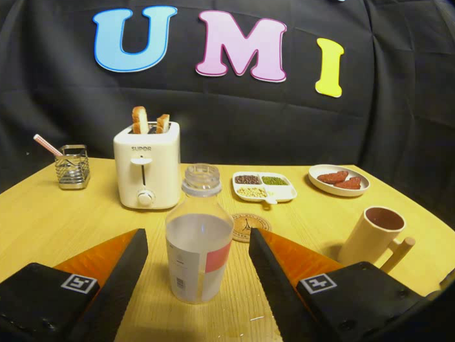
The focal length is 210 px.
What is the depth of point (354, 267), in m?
0.065
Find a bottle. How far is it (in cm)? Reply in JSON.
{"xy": [199, 220], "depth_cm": 15.8}
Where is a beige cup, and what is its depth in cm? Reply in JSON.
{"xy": [368, 233], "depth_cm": 19.9}
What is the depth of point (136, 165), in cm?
40.6
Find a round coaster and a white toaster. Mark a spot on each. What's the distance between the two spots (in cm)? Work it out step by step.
Round coaster: at (247, 220), depth ≈ 40.2 cm
White toaster: at (147, 152), depth ≈ 40.2 cm
Difference across the image ≈ 25.4 cm
Depth difference = 40.2 - 40.2 = 0.0 cm
Distance = √(difference across the image² + depth difference²) = √(25.4² + 0.0²) = 25.4 cm
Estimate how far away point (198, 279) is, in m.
0.169
